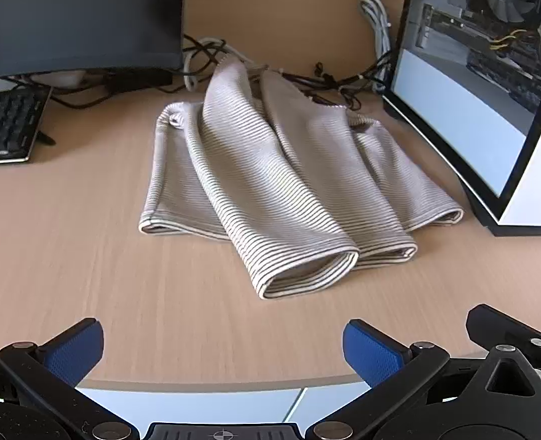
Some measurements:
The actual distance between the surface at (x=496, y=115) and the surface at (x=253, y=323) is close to 14.3 inches.
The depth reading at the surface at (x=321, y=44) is 24.4 inches.
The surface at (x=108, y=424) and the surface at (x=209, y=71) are 23.8 inches apart.
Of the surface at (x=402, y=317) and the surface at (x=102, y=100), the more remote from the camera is the surface at (x=102, y=100).
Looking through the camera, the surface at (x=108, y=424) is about 2.3 inches away.
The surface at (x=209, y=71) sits 23.0 inches from the camera.
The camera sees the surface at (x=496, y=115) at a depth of 14.7 inches.
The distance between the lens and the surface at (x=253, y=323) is 10.1 inches.
